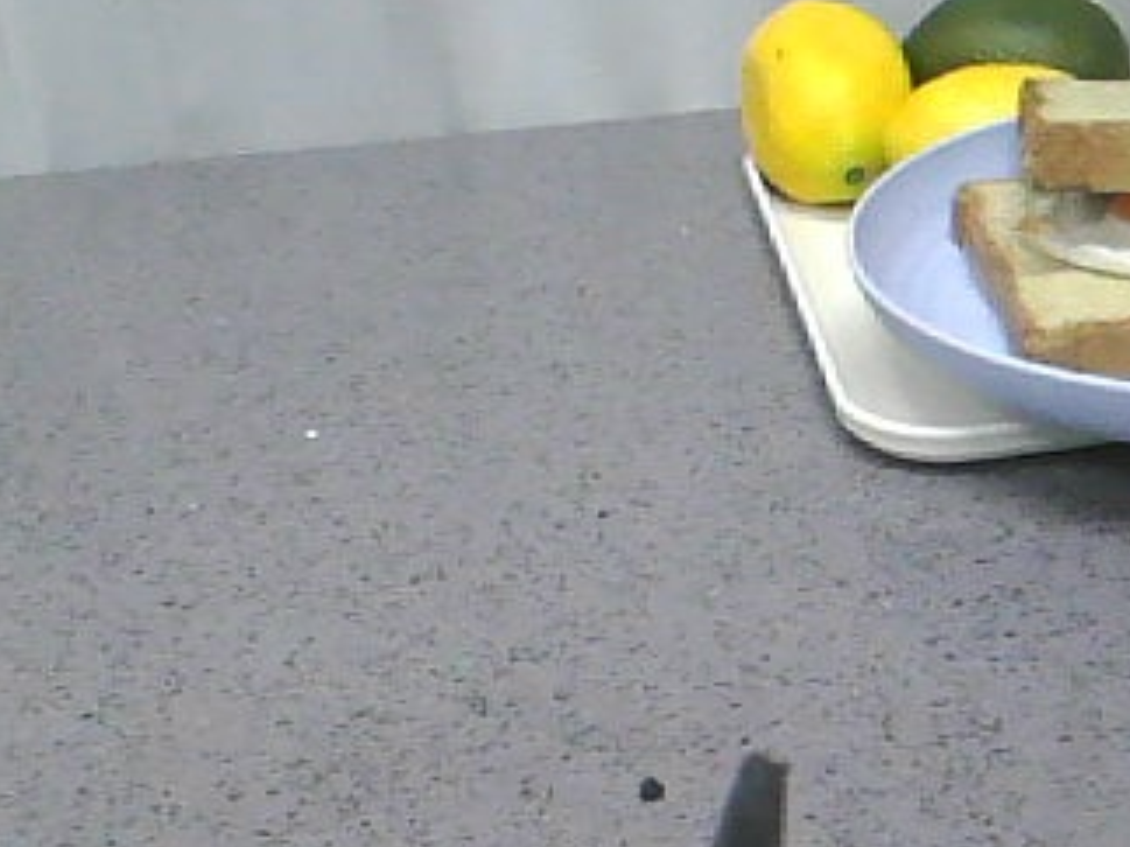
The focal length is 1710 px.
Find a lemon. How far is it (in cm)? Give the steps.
Pixel: (827, 71)
Edge pixels: (825, 1), (825, 201)
Size in the image = 201 - 1 = 200 px
True size ≈ 7.3 cm
Distance = focal length * true size / size in the image = 1710 * 7.3 / 200 = 62.4 cm
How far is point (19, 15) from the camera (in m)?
0.711
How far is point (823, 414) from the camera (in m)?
0.519
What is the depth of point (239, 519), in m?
0.492
